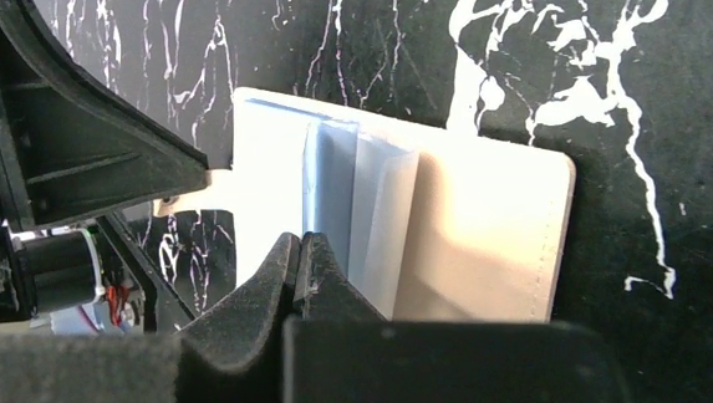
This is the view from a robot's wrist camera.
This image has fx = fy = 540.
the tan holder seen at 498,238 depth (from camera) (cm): 14.9
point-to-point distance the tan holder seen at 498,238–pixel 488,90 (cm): 4.0
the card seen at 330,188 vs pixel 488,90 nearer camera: pixel 488,90
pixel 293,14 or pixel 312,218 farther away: pixel 293,14
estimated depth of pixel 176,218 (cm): 32.6
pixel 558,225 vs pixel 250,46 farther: pixel 250,46
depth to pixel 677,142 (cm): 11.5
